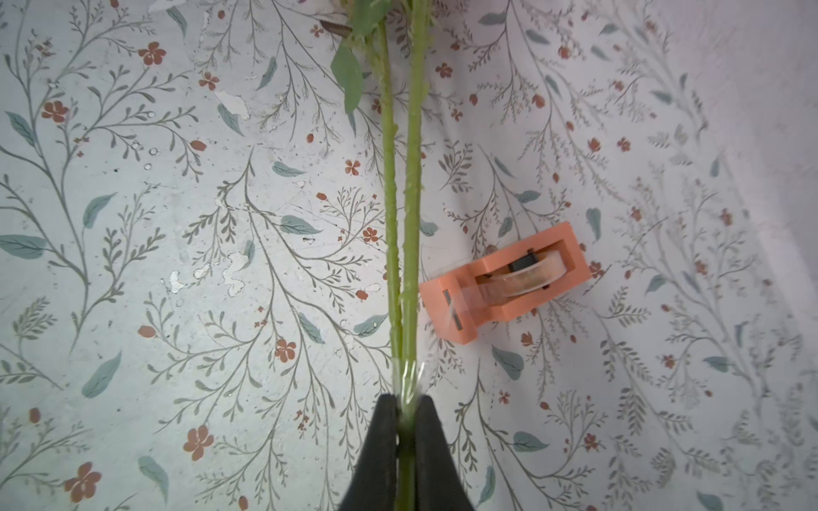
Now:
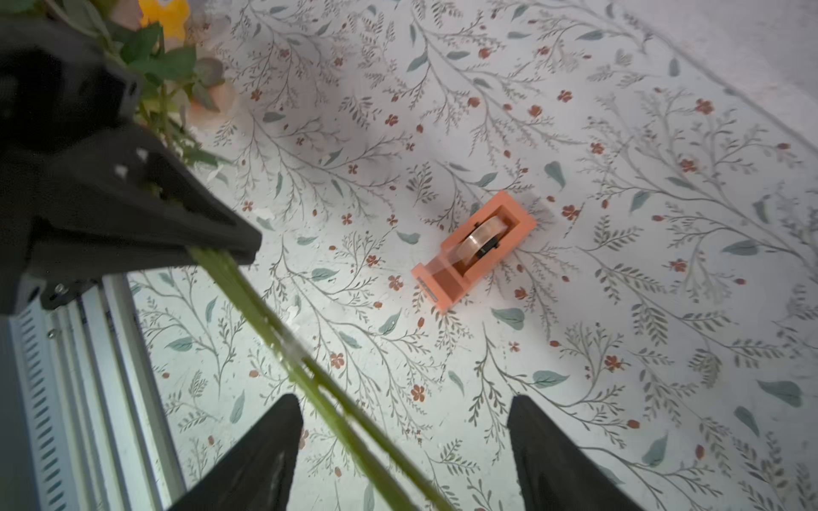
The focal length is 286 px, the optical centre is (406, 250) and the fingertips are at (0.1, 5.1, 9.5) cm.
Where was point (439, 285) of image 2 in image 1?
[468, 308]
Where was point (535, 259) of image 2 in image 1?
[551, 307]
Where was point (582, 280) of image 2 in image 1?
[587, 346]
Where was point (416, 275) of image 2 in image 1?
[445, 286]
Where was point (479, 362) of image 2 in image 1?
[463, 404]
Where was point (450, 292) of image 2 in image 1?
[475, 319]
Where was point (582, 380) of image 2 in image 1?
[559, 453]
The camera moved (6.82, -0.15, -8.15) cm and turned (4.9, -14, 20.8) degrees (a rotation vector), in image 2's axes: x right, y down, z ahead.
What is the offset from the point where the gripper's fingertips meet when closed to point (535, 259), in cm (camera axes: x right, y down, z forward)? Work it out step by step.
Same point in image 1: (551, 307)
Lens distortion: small
Corrected for the turn = (551, 307) rotated by (-4.9, 14, -20.8) degrees = (674, 264)
Parallax in x = 674 - 535 = 139 px
Pixels from centre = 674 - 406 = 268 px
Depth = (focal length * move right - pixels from centre * move ahead) / parallax = (286 * 6.82 - 268 * (-8.15)) / 139 = (1950.52 - (-2184.2)) / 139 = 4134.72 / 139 = 29.7 cm
Right of the camera = (x - centre x) * depth / focal length = (535 - 406) * 29.7 / 286 = 13.4 cm
Down from the camera = (y - centre y) * depth / focal length = (259 - 250) * 29.7 / 286 = 0.9 cm
From the fingertips = (right, down, depth) - fingertips = (13.4, 0.9, 29.7) - (0.1, 5.1, 9.5) = (13.3, -4.2, 20.2) cm
Would the fingertips close on that exact spot? no
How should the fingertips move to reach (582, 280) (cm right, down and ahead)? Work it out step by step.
Same point in image 1: (587, 346)
Lens distortion: small
Corrected for the turn = (587, 346) rotated by (-4.9, 14, -20.8) degrees = (748, 295)
Parallax in x = 748 - 582 = 166 px
Pixels from centre = 748 - 406 = 342 px
Depth = (focal length * move right - pixels from centre * move ahead) / parallax = (286 * 6.82 - 342 * (-8.15)) / 166 = (1950.52 - (-2787.3)) / 166 = 4737.82 / 166 = 28.5 cm
Right of the camera: about 17.5 cm
Down from the camera: about 2.8 cm
From the fingertips = (right, down, depth) - fingertips = (17.5, 2.8, 28.5) - (0.1, 5.1, 9.5) = (17.4, -2.3, 19.0) cm
Would the fingertips close on that exact spot? no
